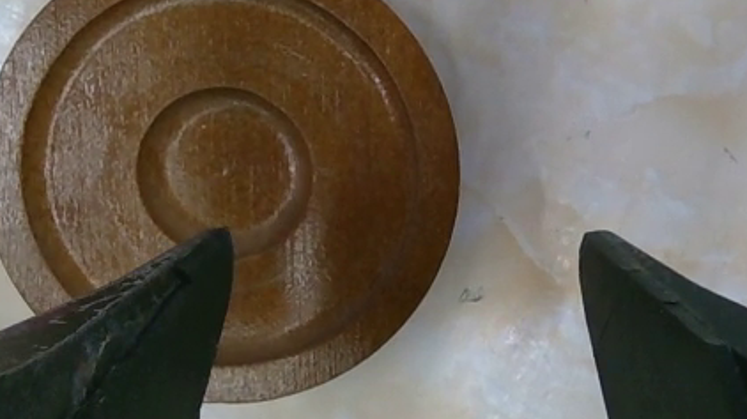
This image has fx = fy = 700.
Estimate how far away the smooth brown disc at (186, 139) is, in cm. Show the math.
True span ~ 10.9 cm
Edge pixels: (13, 51), (438, 267)
Span in pixels = sqrt((438 - 13)**2 + (267 - 51)**2) = 477 px
Distance = focal length * true span / span in pixels = 700 * 10.9 / 477 = 16.0 cm
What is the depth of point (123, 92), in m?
0.160
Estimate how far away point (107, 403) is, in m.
0.087
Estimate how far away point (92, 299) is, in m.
0.097
